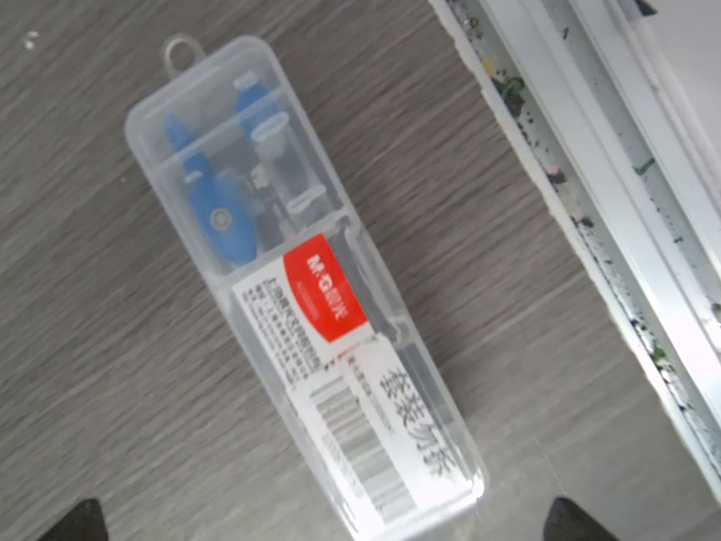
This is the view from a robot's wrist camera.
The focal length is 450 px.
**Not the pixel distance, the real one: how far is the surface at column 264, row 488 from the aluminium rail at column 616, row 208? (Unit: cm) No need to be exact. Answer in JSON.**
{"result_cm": 13}

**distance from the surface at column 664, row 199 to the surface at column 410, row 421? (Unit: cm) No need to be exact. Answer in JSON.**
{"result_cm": 10}

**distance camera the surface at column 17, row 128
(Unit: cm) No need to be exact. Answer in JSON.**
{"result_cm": 12}

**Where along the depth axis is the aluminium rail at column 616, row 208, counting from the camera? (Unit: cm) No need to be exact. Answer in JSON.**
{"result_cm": 14}

